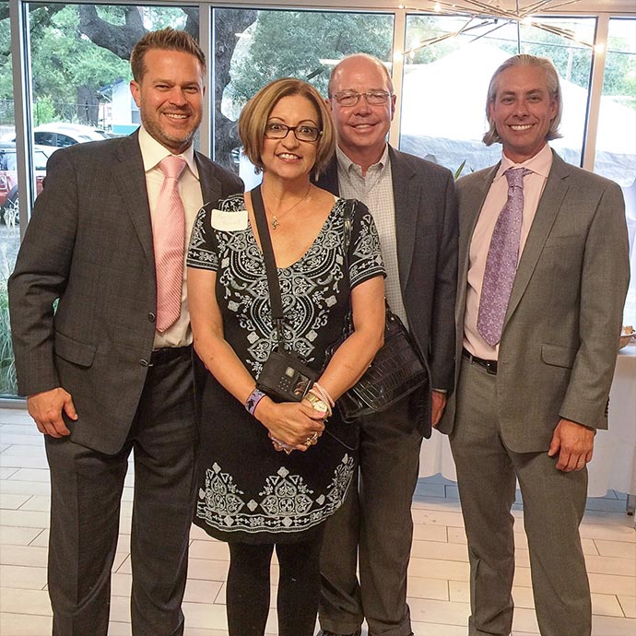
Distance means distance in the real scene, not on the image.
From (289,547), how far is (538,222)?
3.56 ft

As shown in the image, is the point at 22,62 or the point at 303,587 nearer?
the point at 303,587

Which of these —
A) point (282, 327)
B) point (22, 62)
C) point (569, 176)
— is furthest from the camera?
point (22, 62)

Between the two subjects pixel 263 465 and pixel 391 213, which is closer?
pixel 263 465

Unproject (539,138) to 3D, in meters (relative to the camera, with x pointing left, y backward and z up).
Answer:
(-0.63, -2.04, 0.51)

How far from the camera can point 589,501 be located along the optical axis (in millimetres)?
3588

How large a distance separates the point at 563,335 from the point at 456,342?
30 centimetres

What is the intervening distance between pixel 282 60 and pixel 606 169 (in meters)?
2.08

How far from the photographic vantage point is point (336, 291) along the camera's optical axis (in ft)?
5.60

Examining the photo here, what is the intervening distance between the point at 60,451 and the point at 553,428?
1361mm

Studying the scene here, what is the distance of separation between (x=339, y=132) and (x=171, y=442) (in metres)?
1.03

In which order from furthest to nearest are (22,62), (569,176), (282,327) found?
(22,62), (569,176), (282,327)

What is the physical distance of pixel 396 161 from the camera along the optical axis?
2.13 m

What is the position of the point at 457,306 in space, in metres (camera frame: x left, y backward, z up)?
(-0.41, -2.10, 0.03)

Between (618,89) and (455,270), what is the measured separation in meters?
2.77

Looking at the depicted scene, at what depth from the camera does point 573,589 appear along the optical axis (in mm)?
2010

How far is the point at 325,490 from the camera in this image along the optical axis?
5.84ft

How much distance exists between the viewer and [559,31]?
2.99 m

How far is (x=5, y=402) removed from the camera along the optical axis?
4.81 metres

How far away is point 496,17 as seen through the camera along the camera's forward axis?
3.04 m

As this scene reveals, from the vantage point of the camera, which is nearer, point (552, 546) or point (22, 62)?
point (552, 546)

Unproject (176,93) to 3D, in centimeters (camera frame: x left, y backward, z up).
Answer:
(37, -189, 59)

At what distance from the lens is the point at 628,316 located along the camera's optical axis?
437 centimetres
